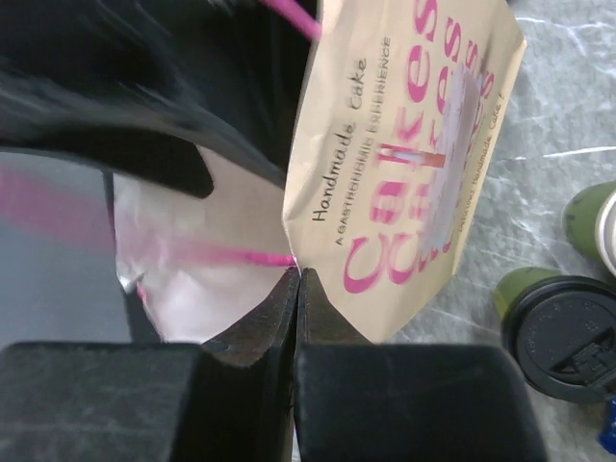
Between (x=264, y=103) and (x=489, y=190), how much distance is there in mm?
312

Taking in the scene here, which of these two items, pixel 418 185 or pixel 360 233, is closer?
pixel 360 233

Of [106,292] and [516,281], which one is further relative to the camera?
[106,292]

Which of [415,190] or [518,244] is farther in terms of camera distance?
[518,244]

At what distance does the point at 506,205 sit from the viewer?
1.195 ft

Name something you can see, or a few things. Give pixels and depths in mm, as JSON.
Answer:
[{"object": "takeout coffee", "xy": [561, 330], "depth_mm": 258}]

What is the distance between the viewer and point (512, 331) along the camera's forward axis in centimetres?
26.4

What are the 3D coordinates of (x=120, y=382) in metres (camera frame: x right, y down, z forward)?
(-0.017, 0.013, 0.032)

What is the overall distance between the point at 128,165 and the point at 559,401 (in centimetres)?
43.5

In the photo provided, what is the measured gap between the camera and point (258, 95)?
0.367 feet

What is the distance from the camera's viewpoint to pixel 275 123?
122mm

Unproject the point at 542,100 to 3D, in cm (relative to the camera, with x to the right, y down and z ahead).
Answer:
(21.0, -11.9, 34.7)

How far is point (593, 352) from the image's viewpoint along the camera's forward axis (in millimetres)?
254

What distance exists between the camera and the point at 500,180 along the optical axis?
36.3 centimetres

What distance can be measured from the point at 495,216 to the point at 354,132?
0.28 metres

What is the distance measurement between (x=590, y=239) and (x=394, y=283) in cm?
18.5

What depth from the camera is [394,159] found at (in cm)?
16.8

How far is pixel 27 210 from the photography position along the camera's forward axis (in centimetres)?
50.1
